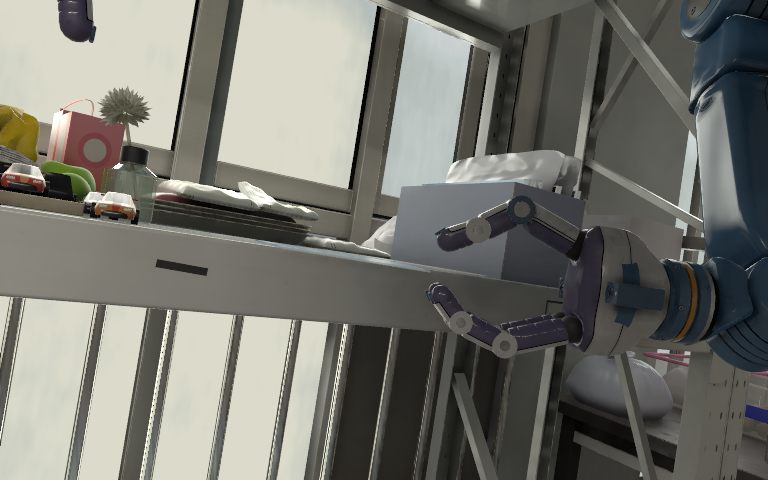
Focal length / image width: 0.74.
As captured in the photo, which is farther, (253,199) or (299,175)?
(299,175)

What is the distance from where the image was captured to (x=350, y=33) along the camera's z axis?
114.5 cm

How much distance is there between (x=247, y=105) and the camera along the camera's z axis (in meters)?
1.047

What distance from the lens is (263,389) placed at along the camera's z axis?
43.08 inches

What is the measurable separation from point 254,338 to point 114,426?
10.68 inches

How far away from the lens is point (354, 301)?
43.2cm

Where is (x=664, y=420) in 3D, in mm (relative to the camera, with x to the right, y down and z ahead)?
(599, 385, 1223)

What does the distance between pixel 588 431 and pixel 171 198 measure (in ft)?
3.255

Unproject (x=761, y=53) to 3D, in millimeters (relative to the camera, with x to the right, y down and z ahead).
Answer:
(327, -161, 496)

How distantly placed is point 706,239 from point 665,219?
4.090 feet

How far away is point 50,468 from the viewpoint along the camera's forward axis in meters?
0.918

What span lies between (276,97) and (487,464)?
0.764 metres

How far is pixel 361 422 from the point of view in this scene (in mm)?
1175

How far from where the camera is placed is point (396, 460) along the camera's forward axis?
1225 millimetres

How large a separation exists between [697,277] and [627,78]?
0.646 meters

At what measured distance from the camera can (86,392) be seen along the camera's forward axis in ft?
2.756

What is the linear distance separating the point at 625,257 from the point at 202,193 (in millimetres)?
506

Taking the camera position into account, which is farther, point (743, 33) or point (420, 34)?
point (420, 34)

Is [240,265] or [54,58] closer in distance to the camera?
[240,265]

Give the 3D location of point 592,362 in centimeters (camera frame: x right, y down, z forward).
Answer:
(46.1, 27.1, 126.7)

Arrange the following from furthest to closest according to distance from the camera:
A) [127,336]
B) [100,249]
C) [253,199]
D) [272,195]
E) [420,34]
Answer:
[420,34] → [272,195] → [127,336] → [253,199] → [100,249]

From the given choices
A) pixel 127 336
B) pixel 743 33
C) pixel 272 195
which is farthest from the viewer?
pixel 272 195

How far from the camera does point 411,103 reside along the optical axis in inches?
47.96
